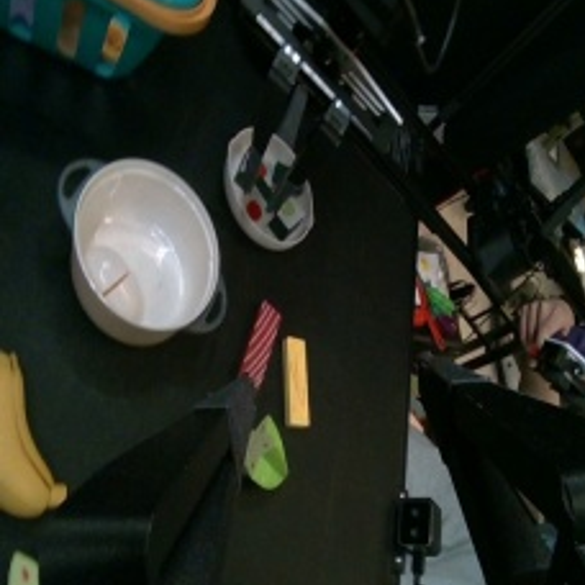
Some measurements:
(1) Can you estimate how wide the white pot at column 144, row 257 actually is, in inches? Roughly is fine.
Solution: 5
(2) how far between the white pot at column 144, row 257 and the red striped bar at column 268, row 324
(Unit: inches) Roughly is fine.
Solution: 5
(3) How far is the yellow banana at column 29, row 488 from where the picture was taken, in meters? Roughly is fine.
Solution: 0.26
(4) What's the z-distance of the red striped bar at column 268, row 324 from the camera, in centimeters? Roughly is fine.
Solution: 44
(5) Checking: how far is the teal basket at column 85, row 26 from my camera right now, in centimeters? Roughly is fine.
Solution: 34
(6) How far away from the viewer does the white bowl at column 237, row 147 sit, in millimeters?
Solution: 447
